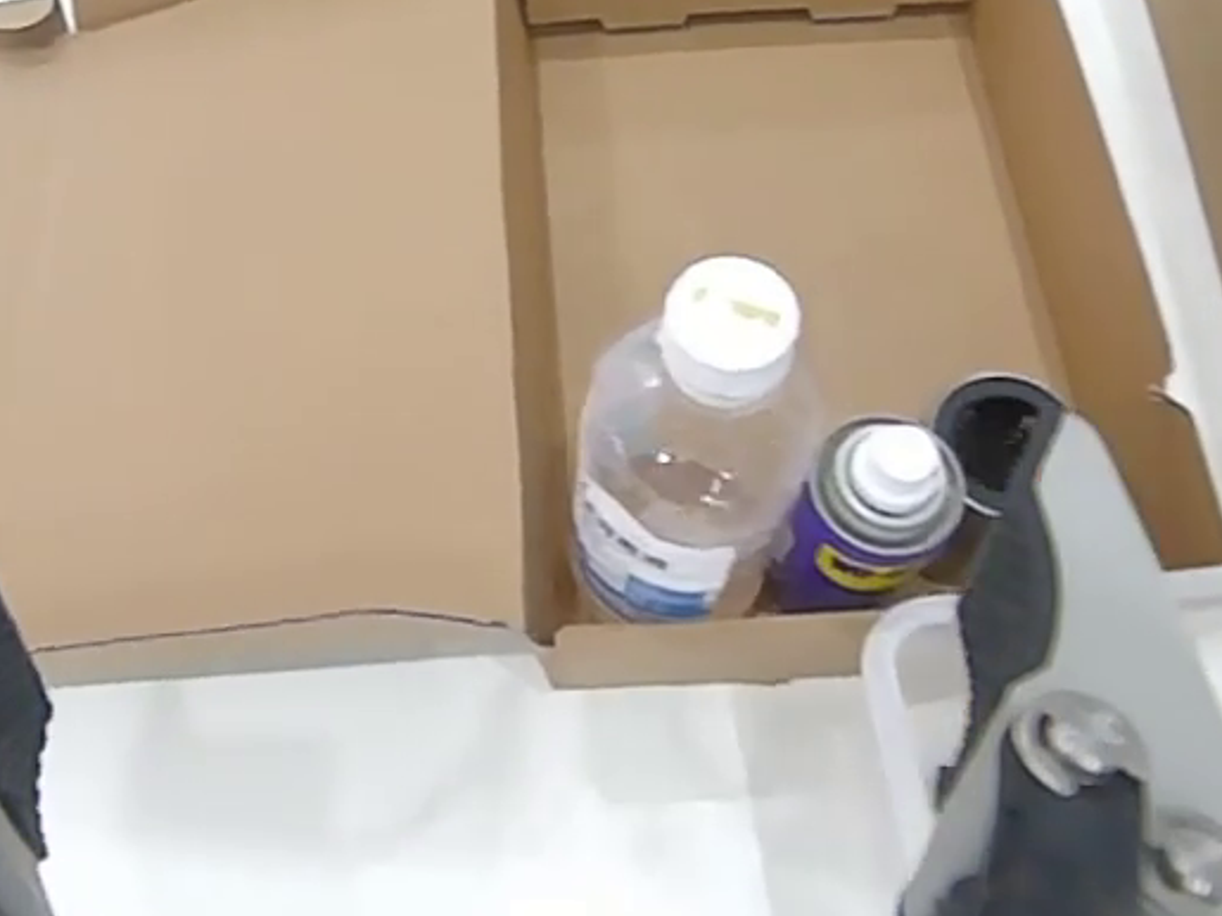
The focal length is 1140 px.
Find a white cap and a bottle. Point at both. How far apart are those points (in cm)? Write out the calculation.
White cap: pixel (729, 319), depth ≈ 25.4 cm
Bottle: pixel (696, 433), depth ≈ 27.6 cm
Gap across the image ≈ 2.7 cm
Depth gap = 27.6 − 25.4 = 2.2 cm
Straight-line distance = √(gap across the image² + depth gap²) = √(2.7² + 2.2²) = 3.5 cm
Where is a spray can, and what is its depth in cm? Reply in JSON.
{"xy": [886, 494], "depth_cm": 31.4}
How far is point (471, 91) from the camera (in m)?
0.44
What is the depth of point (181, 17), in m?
0.51
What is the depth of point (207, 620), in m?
0.37
